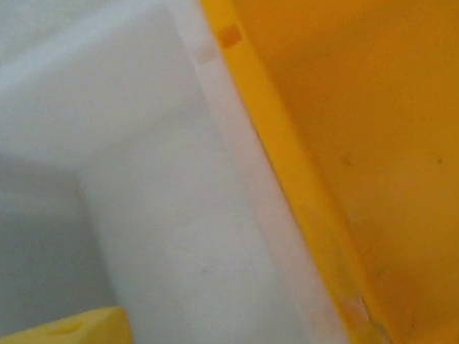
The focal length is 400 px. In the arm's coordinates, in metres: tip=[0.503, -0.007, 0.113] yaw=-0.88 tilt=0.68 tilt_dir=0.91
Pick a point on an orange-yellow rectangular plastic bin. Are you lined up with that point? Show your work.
Orange-yellow rectangular plastic bin: pixel (426, 74)
Going straight down, the gripper lands at: (304, 317)
Error right in the picture ≈ 0.049 m
Error up in the picture ≈ 0.101 m
Picture right, in the arm's axes = (cos(yaw), sin(yaw)) = (cos(-0.88), sin(-0.88)) = (0.637, -0.771)
Picture up, in the arm's axes = (-sin(yaw), cos(yaw)) = (0.771, 0.637)
Move = error right × picture right + error up × picture up = 0.049 × (0.637, -0.771) + 0.101 × (0.771, 0.637) = (0.109, 0.027) m
Goal = tip + move = (0.503, -0.007) + (0.109, 0.027) = (0.612, 0.020) m
Distance to move = √(0.109² + 0.027²) = 0.112 m
Lined up (within 0.02 m)? 0.112 ≥ 0.02, so no
